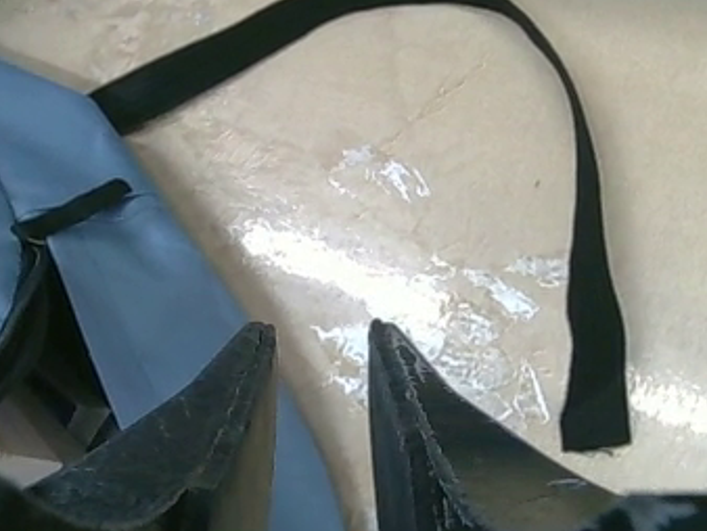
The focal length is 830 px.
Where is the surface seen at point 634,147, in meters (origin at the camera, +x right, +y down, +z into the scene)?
(0.115, -0.049, 0.339)

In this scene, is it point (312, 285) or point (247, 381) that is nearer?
point (247, 381)

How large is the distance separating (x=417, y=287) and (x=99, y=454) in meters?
0.270

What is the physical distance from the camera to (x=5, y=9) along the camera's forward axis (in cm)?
45.8

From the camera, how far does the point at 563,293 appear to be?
1.092ft

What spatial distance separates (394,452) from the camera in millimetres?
93

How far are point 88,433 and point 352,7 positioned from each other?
0.753ft

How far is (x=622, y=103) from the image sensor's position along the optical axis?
34.5 centimetres

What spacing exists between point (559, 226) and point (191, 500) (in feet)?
0.950

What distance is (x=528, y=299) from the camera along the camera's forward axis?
336 mm

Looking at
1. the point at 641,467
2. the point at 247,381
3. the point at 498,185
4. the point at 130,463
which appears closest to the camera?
the point at 130,463

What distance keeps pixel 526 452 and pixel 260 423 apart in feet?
0.134

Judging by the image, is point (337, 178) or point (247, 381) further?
point (337, 178)

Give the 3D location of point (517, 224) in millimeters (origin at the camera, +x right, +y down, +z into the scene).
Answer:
(68, -17, 345)

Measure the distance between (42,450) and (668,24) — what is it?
29.5 centimetres

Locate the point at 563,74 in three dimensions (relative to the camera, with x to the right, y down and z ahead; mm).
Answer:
(89, -81, 348)

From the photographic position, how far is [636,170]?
0.337 metres

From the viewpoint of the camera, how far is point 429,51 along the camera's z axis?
37.6cm

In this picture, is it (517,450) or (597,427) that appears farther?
(597,427)

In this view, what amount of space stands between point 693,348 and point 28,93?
298 millimetres

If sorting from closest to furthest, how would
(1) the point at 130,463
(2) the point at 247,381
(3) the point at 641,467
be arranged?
(1) the point at 130,463, (2) the point at 247,381, (3) the point at 641,467

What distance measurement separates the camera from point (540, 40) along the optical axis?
35.5cm

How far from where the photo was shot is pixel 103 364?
0.268 metres
